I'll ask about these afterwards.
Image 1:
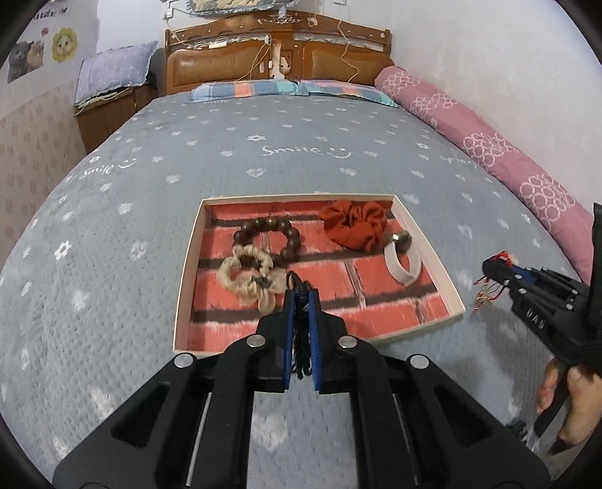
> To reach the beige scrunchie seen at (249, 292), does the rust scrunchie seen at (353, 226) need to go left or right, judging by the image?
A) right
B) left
B
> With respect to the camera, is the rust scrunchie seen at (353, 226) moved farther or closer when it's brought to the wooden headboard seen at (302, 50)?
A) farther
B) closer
A
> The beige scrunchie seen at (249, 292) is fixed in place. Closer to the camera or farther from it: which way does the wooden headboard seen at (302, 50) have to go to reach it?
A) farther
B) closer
B
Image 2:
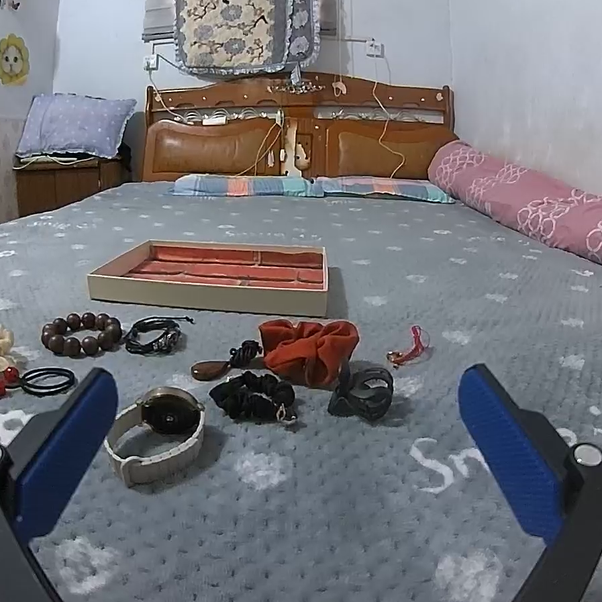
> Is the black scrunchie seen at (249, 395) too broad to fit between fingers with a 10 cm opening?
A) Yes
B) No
B
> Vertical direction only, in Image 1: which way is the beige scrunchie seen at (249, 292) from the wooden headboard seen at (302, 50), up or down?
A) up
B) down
B
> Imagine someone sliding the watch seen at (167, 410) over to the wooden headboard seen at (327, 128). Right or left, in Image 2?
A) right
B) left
A
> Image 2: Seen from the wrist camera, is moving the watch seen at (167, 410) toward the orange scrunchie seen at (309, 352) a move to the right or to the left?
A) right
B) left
A
